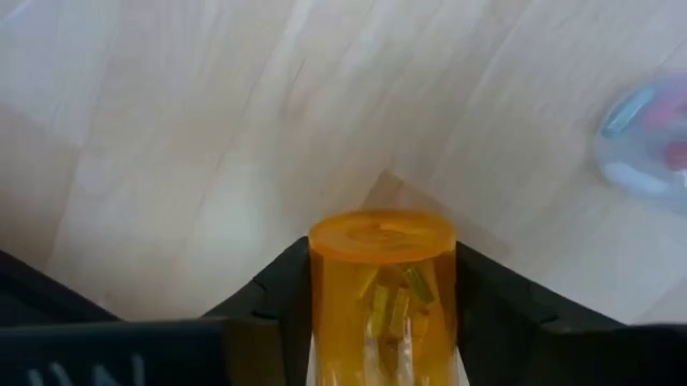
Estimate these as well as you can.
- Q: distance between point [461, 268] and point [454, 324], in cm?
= 1.5
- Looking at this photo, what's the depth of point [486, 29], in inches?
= 3.6
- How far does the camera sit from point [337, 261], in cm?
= 8.4
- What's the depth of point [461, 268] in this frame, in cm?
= 8.5
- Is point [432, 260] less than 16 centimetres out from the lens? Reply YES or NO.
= YES
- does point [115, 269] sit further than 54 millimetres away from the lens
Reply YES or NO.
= YES
